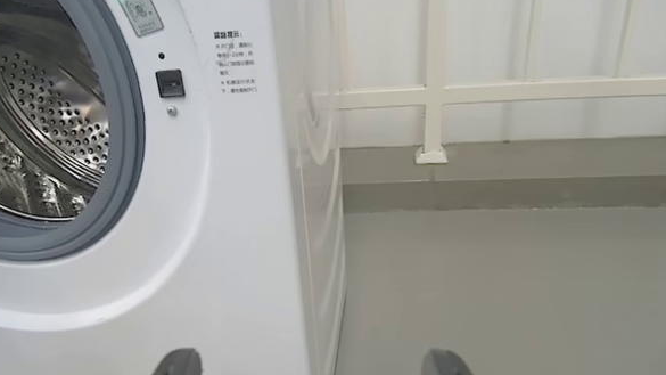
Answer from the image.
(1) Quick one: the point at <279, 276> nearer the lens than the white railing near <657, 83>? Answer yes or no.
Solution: yes
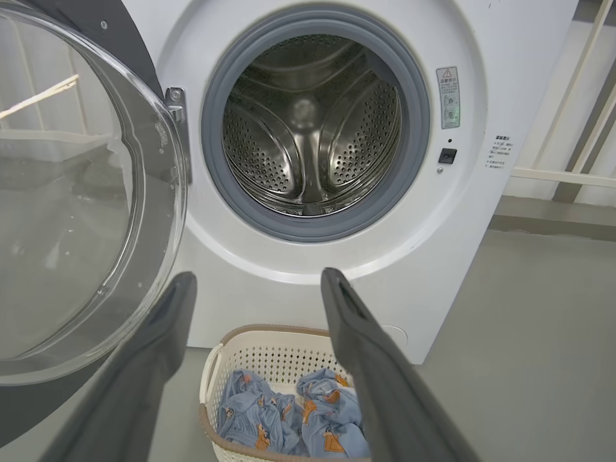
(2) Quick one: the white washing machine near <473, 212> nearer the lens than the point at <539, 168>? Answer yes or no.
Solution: yes
